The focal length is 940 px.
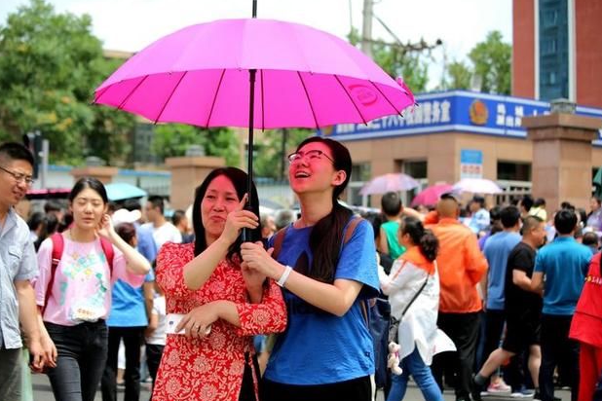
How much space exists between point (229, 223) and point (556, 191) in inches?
603

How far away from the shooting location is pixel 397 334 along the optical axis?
848cm

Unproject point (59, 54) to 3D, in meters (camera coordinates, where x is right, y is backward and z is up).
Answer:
(-11.53, -45.00, 7.01)

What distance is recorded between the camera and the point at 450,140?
25611 millimetres

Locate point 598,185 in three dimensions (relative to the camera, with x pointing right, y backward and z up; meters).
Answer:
(5.39, -16.99, 0.27)

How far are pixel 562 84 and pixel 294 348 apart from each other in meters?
34.2

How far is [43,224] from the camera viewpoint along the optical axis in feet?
39.9

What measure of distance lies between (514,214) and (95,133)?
54.0 metres

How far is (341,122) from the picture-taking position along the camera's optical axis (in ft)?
16.4

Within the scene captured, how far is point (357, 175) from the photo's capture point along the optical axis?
29.4 m

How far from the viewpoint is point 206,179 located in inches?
169

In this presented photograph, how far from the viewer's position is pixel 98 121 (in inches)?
2437

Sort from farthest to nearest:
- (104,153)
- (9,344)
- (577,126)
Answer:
(104,153)
(577,126)
(9,344)

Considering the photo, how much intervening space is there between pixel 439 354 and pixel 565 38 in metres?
28.8

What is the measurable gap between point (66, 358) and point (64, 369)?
9 centimetres

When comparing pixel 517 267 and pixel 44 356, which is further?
pixel 517 267

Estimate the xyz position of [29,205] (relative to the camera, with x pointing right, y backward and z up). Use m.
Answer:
(-6.69, -23.22, -0.13)

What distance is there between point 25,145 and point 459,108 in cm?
2058

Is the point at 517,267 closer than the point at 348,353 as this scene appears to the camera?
No

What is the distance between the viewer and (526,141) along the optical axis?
27507 millimetres

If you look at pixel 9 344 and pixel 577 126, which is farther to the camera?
pixel 577 126

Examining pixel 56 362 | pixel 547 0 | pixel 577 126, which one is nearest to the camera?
pixel 56 362

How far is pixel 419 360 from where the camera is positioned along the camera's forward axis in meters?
8.45
